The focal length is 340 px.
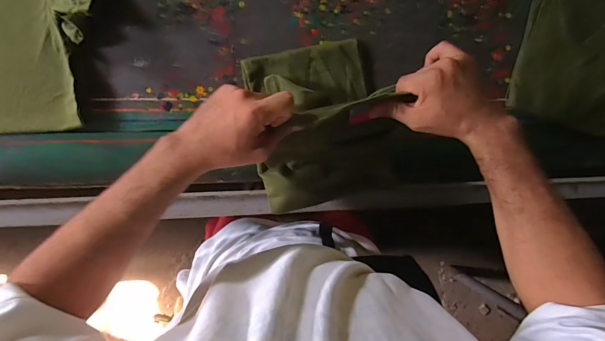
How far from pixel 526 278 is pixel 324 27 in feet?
1.50

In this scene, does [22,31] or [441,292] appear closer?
[22,31]

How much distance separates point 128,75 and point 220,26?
0.529ft

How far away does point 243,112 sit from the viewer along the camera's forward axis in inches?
13.98

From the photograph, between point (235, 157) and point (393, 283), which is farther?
point (393, 283)

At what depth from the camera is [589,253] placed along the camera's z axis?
341mm

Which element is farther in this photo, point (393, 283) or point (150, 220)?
point (393, 283)

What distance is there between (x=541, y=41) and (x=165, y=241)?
1372 millimetres

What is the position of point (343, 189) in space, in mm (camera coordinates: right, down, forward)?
(67, 32, 569)

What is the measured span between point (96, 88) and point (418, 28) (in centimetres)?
53.1

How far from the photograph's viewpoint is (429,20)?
0.60 meters

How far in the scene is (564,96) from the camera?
623mm

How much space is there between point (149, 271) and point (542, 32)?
1468mm

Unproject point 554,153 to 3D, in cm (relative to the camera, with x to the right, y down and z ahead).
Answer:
(46.9, -3.1, 63.7)

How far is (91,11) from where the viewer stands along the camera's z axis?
481mm

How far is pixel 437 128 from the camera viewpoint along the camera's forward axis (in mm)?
405

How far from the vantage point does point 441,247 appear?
1.58 m

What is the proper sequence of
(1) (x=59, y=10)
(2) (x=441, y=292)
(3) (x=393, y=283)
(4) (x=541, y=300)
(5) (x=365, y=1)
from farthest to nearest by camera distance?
1. (2) (x=441, y=292)
2. (5) (x=365, y=1)
3. (1) (x=59, y=10)
4. (3) (x=393, y=283)
5. (4) (x=541, y=300)

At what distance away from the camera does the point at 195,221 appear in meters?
1.45

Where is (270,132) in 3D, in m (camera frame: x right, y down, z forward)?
(-0.037, -0.043, 0.389)

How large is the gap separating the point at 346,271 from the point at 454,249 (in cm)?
132.4

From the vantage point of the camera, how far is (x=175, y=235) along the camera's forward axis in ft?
4.66

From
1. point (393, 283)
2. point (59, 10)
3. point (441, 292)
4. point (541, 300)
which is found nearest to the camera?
point (541, 300)
